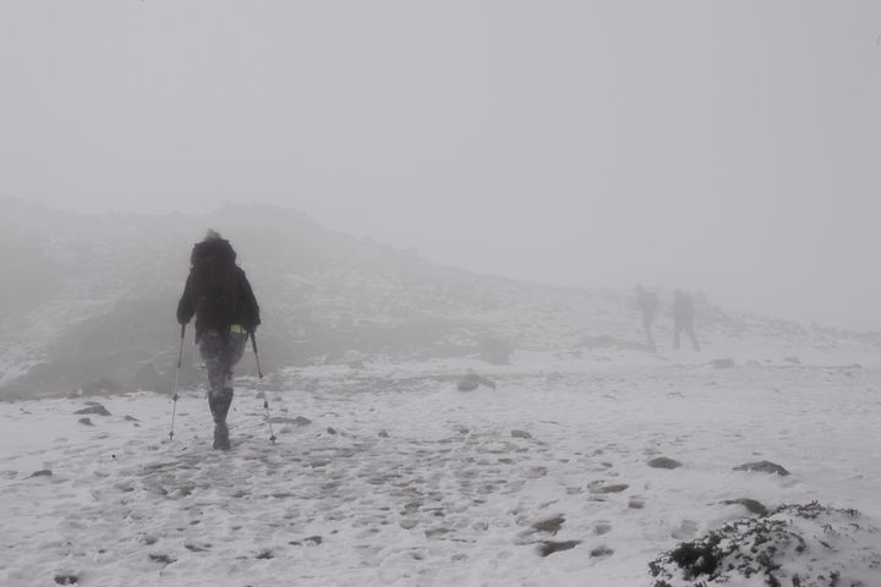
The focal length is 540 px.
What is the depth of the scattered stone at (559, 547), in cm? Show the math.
Edges: (538, 553), (580, 541)
True size ≈ 37.4 cm
Apparent size = sqrt((580 - 538)^2 + (553 - 541)^2) = 44 px
Depth = focal length * true size / apparent size = 540 * 37.4 / 44 = 459.0 cm
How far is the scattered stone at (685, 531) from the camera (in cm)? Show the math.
Edges: (672, 530), (698, 529)
True size ≈ 22.5 cm
Apparent size = sqrt((698 - 672)^2 + (530 - 529)^2) = 26 px
Depth = focal length * true size / apparent size = 540 * 22.5 / 26 = 467.3 cm
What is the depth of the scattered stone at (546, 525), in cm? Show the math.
Edges: (532, 527), (565, 519)
True size ≈ 32.9 cm
Apparent size = sqrt((565 - 532)^2 + (527 - 519)^2) = 34 px
Depth = focal length * true size / apparent size = 540 * 32.9 / 34 = 522.5 cm
